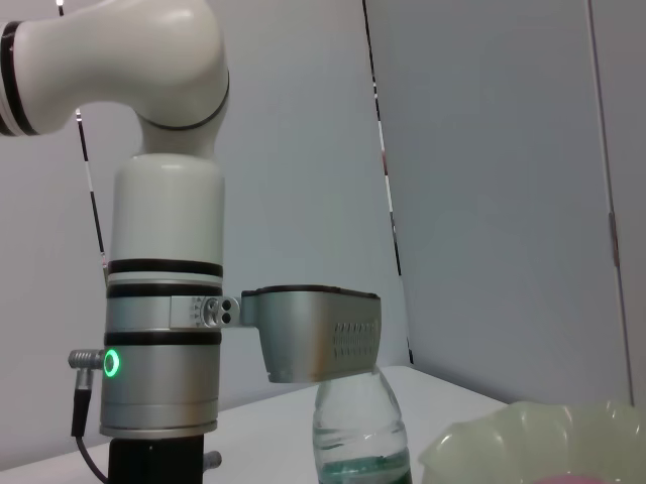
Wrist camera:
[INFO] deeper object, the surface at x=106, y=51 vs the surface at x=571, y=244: the surface at x=571, y=244
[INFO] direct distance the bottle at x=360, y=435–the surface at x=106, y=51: 254 mm
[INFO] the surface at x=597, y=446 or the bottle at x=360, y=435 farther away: the surface at x=597, y=446
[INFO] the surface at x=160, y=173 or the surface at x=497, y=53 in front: the surface at x=160, y=173
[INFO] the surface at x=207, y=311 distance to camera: 317 mm
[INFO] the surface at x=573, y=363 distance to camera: 608 mm
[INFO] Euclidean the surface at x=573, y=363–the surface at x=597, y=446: 119 mm
